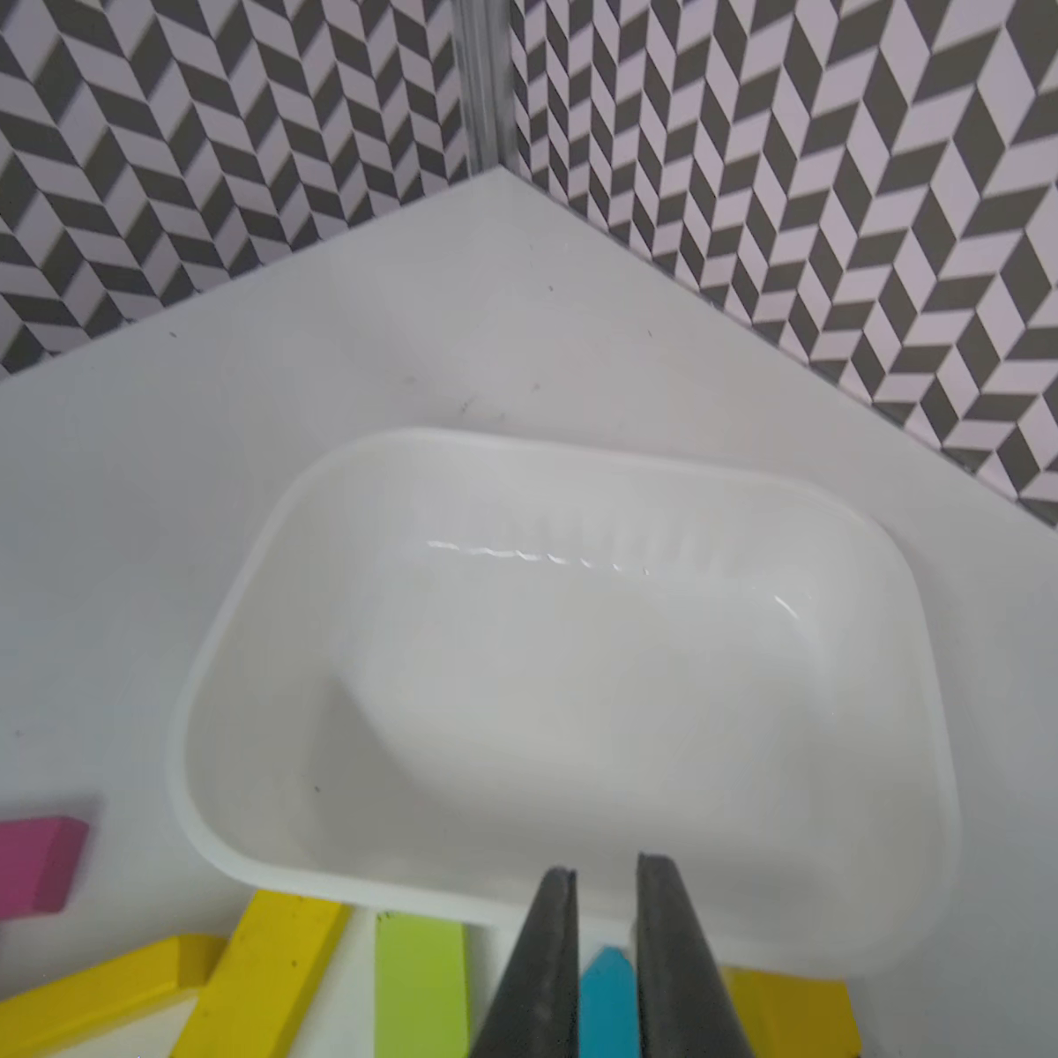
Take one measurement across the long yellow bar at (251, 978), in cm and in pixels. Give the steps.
Physical size: about 3.3 cm
Opposite edges: (220, 963), (308, 1005)
Size in the image = sqrt((308 - 220)^2 + (1005 - 963)^2) = 98 px
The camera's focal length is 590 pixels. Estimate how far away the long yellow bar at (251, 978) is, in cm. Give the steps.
Depth = focal length * physical size / size in the image = 590 * 3.3 / 98 = 19.9 cm
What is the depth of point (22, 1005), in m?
0.184
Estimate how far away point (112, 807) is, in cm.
23.0
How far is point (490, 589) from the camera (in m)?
0.280
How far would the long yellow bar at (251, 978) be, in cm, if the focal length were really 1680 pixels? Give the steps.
Depth = focal length * physical size / size in the image = 1680 * 3.3 / 98 = 56.6 cm
